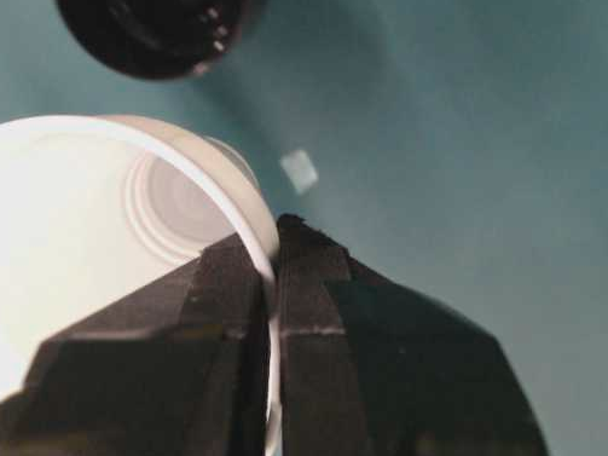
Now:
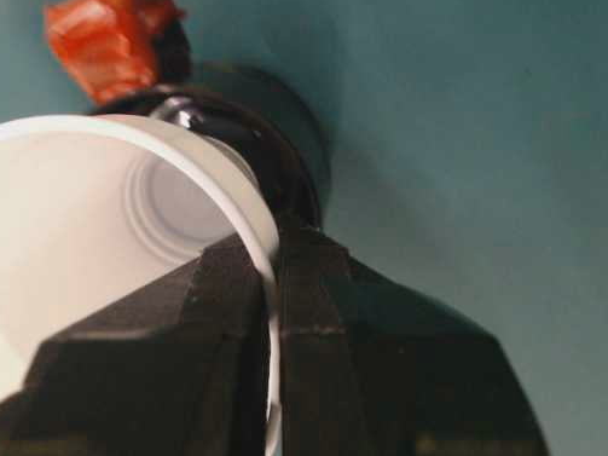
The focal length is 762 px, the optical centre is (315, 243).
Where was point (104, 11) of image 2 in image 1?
out of view
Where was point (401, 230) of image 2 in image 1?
[341, 35]
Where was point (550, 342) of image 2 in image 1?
[462, 123]
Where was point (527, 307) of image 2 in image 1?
[442, 94]
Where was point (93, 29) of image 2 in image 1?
out of view
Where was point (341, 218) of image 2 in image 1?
[295, 27]
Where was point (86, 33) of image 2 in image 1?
out of view
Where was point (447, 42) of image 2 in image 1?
out of view
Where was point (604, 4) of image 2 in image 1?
out of view
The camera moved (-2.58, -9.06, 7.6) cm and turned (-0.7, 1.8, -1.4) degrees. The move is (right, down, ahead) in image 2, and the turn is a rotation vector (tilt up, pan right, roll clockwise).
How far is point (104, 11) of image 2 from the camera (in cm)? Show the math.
In image 1: out of view, so can't triangulate
Estimated depth ≈ 17.4 cm
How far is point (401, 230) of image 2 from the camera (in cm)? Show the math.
In image 1: (341, 35)
Lens distortion: small
Corrected for the turn = (341, 35) rotated by (0.7, -1.8, 1.4) degrees = (322, 26)
Parallax in y = 26 - 230 = -204 px
Pixels from centre = 26 - 243 = -217 px
Depth = (focal length × move down - pixels from centre × move ahead) / parallax = (762 × (-9.06) - (-217) × 7.6) / (-204) = (-6903.72 - (-1649.2)) / (-204) = -5254.52 / (-204) = 25.8 cm
